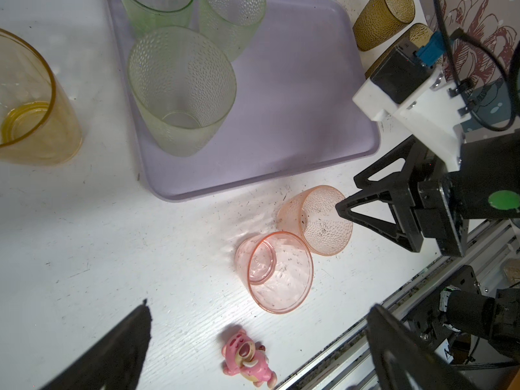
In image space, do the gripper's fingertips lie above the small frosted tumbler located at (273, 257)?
no

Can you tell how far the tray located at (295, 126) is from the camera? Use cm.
33.6

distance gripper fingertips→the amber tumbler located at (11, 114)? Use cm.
29.2

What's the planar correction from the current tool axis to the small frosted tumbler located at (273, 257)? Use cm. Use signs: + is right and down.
2.3, 11.5

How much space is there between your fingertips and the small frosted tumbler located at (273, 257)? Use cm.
19.6

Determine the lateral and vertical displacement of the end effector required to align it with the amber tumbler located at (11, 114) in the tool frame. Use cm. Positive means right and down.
-23.7, -5.4

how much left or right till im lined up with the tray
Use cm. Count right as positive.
6.1

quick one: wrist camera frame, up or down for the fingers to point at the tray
up

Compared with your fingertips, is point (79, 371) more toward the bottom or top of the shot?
bottom

